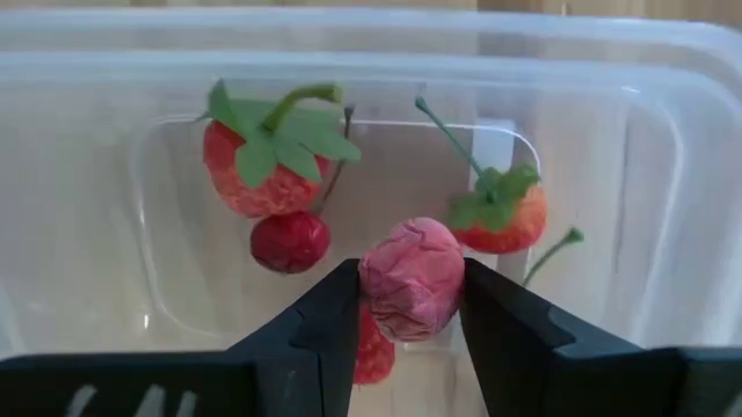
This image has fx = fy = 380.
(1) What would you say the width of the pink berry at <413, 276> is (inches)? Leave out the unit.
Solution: 1.1
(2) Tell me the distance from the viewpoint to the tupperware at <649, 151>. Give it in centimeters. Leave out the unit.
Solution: 12.3
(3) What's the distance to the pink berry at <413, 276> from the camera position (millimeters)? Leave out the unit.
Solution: 90
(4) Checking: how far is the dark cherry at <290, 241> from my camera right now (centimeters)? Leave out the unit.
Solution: 10.9
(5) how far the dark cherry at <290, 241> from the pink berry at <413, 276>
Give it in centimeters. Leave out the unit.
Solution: 4.0
